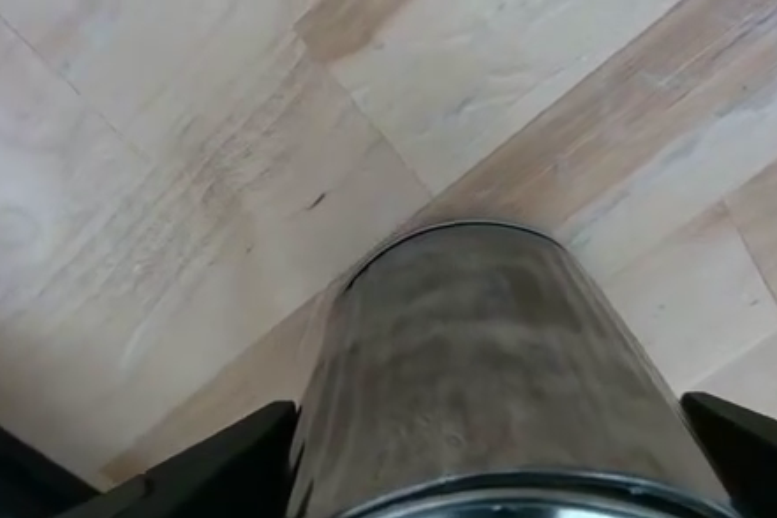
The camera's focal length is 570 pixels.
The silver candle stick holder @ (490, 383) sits 31mm from the gripper's fingertips.
